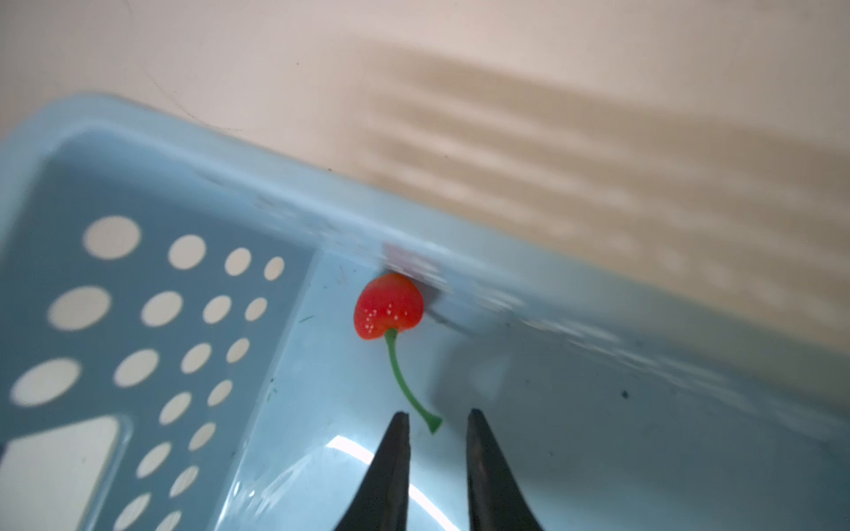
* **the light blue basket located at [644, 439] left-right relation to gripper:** right
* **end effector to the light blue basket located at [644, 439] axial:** 6mm
